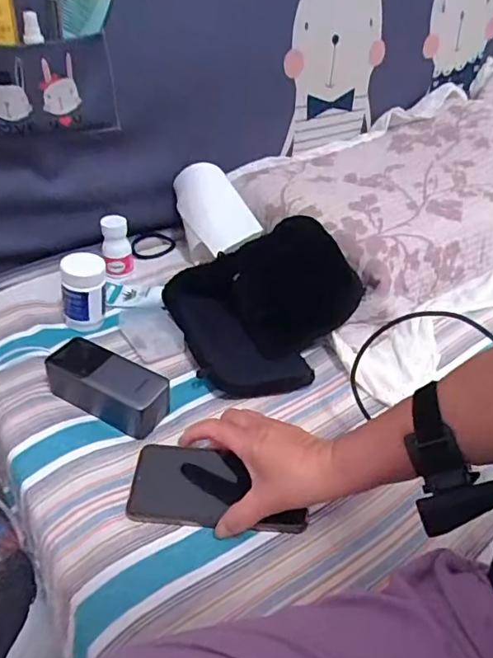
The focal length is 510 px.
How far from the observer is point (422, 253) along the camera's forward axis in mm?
666

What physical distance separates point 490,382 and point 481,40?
118.3cm

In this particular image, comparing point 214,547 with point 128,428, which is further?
point 128,428

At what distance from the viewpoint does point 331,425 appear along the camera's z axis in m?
0.562

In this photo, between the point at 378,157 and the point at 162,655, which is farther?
the point at 378,157

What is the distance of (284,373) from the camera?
1.946 feet

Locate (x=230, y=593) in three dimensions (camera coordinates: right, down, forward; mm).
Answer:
(-13, 215, 417)

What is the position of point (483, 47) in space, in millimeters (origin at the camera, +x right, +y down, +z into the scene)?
(570, -677, 1207)

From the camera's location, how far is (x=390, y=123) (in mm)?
1034

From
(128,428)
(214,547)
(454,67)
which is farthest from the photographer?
(454,67)

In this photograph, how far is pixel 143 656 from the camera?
26.6cm

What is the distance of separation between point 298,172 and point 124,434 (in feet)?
1.739

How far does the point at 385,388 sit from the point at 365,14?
72.3 cm

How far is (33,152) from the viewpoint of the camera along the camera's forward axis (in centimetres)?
67.9

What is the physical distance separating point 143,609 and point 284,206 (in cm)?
54.2

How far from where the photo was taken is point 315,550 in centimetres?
45.0

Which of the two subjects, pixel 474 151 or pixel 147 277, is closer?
pixel 147 277

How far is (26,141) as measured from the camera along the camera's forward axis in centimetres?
66.2

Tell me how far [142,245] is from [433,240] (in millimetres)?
465

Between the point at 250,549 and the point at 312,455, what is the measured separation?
10.4cm

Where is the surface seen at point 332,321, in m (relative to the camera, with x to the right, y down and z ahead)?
(0.106, -0.009, 0.621)

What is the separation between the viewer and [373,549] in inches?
17.95

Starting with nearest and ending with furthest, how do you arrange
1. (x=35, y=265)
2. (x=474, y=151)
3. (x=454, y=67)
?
(x=35, y=265) < (x=474, y=151) < (x=454, y=67)
